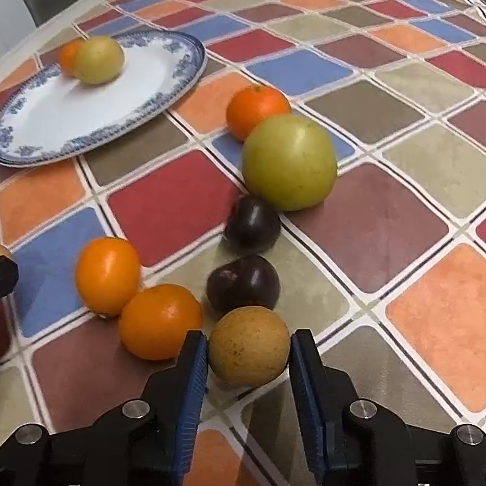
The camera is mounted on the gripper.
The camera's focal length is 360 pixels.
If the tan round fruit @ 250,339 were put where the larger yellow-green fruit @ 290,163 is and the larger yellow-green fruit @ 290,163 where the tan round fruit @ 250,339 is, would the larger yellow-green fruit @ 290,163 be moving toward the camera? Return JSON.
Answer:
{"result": "yes"}
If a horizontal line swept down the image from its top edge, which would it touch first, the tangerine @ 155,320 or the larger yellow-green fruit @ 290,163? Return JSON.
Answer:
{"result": "the larger yellow-green fruit"}
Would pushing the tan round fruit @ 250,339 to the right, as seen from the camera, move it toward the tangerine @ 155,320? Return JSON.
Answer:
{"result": "no"}
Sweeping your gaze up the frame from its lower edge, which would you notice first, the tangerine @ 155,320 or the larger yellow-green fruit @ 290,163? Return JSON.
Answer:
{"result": "the tangerine"}
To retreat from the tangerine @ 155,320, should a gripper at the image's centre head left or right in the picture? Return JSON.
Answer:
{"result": "right"}
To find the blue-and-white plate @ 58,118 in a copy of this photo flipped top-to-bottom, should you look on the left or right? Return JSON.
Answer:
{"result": "left"}
